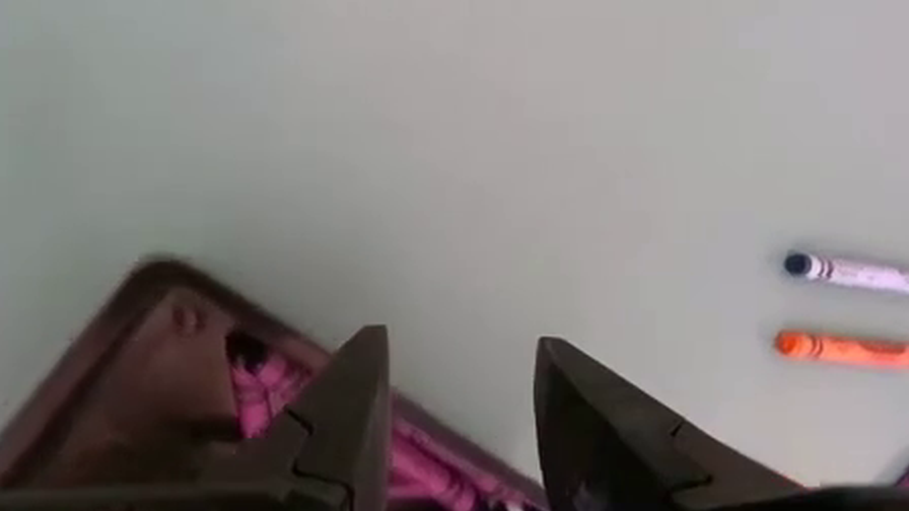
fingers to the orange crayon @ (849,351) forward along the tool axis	125 mm
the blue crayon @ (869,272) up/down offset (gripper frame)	34 mm down
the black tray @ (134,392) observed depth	168 mm
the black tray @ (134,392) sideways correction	79 mm to the left
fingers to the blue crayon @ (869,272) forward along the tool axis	127 mm
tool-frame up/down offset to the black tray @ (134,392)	36 mm down
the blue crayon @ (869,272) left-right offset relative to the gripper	160 mm to the right
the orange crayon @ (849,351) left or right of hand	Right
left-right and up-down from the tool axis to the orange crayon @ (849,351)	159 mm to the right, then 66 mm down
